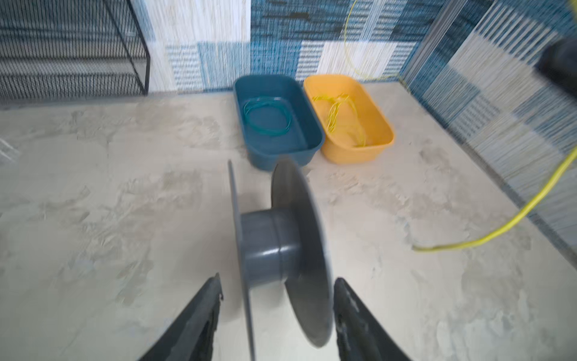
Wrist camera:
Using the usual image convention with the origin at the top-left corner, which has a greater row index: the teal coil at (266, 133) or the grey spool at (271, 238)?

the grey spool

If the two objects were actually the same size, which would look smaller in the image, the teal coil at (266, 133) or the grey spool at (271, 238)?

the teal coil

